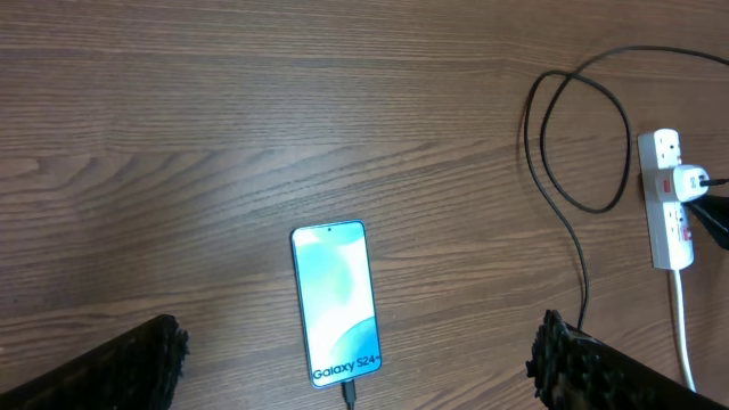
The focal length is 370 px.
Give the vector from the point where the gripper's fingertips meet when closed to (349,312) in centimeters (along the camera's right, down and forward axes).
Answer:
(-1.6, 7.4, 27.8)

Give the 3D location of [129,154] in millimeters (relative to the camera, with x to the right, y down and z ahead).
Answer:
(-204, -44, 317)

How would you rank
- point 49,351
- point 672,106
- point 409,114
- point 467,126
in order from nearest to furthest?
point 49,351
point 409,114
point 467,126
point 672,106

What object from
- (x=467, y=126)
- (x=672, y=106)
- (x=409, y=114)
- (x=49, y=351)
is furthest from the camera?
(x=672, y=106)

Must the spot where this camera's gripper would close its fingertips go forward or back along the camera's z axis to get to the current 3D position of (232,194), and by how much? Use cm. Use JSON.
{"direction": "forward", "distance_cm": 25.1}

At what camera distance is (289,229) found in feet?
1.192

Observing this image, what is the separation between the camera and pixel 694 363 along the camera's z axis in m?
0.580

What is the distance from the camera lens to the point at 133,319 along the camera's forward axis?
314mm

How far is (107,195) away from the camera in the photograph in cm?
31.0

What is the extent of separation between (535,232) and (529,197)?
4.7 centimetres

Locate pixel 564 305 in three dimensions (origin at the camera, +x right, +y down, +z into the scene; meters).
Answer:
(0.264, 0.133, 0.489)

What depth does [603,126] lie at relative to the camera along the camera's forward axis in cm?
52.7

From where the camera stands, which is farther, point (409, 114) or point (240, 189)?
point (409, 114)

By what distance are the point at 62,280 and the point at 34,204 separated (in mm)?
65

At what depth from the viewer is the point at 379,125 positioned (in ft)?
1.319

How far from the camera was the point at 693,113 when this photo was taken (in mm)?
603

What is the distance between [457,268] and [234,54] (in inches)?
12.89

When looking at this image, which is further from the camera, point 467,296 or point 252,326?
point 467,296

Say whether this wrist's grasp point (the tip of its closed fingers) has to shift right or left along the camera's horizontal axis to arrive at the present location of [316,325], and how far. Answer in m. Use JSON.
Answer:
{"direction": "left", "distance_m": 0.048}

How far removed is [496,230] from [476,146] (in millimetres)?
105

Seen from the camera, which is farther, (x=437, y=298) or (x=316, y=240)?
(x=437, y=298)

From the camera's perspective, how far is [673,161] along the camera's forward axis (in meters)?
0.539

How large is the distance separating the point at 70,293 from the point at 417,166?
1.120ft

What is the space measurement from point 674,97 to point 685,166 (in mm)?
153

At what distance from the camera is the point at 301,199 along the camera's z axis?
0.369m

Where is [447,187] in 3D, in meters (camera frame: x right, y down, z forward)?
(0.094, -0.021, 0.430)

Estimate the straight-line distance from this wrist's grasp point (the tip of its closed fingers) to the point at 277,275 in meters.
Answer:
0.278
